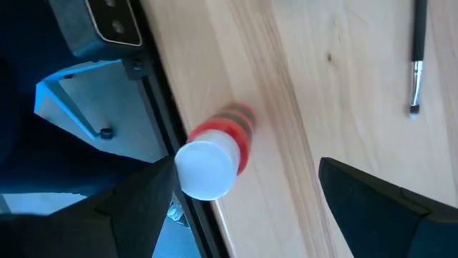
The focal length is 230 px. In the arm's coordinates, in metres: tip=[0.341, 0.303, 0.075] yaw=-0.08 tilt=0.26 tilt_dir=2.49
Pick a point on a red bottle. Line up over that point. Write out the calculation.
Red bottle: at (215, 154)
Going straight down, the gripper lands at: (253, 156)
Error right in the picture ≈ -0.013 m
Error up in the picture ≈ 0.011 m
Picture right, in the arm's axes = (cos(yaw), sin(yaw)) = (cos(-0.08), sin(-0.08)) = (0.997, -0.080)
Picture up, in the arm's axes = (-sin(yaw), cos(yaw)) = (0.080, 0.997)
Move = error right × picture right + error up × picture up = -0.013 × (0.997, -0.080) + 0.011 × (0.080, 0.997) = (-0.012, 0.012) m
Goal = tip + move = (0.341, 0.303) + (-0.012, 0.012) = (0.329, 0.315) m
Length of the move = √((-0.012)² + 0.012²) = 0.017 m
Already lined up (within 0.02 m)? 0.017 < 0.02, so yes
